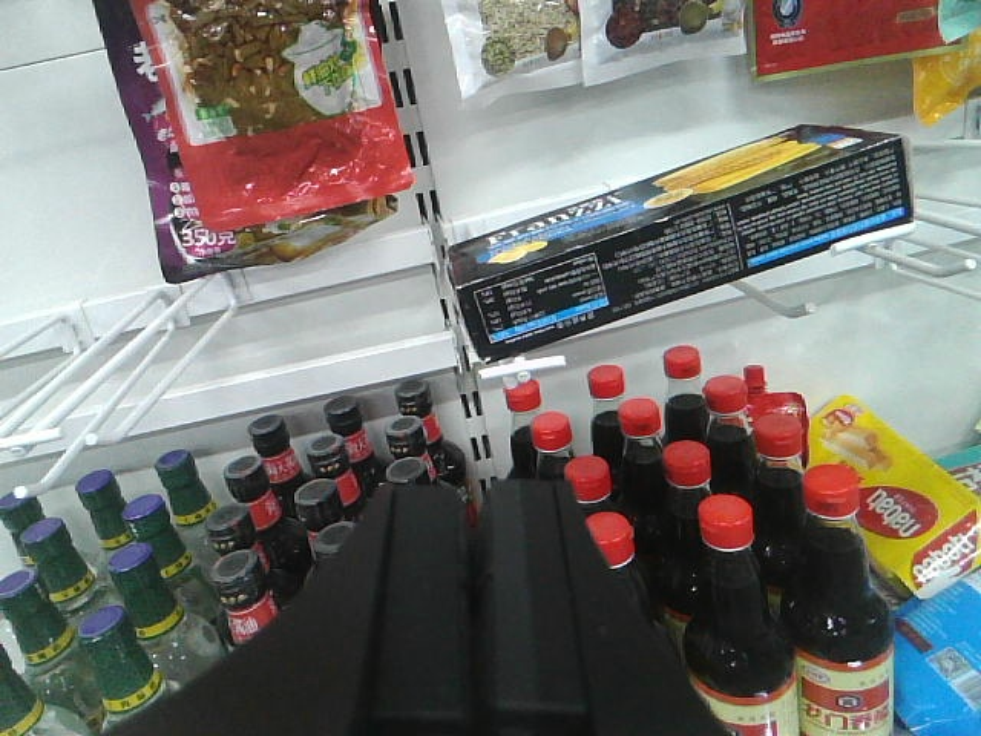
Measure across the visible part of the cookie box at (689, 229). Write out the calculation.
Real size ~ 19.8 cm
Endpoints: (458, 304), (907, 160)
Apparent size = sqrt((907 - 458)**2 + (304 - 160)**2) = 472 px
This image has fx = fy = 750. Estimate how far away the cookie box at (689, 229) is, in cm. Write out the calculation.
Depth = focal length * real size / apparent size = 750 * 19.8 / 472 = 31.5 cm
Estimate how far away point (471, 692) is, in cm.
7.1
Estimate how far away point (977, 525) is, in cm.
58.7
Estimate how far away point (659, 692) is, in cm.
7.0
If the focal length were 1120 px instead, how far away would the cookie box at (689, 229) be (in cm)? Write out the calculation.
Depth = focal length * real size / apparent size = 1120 * 19.8 / 472 = 47.0 cm
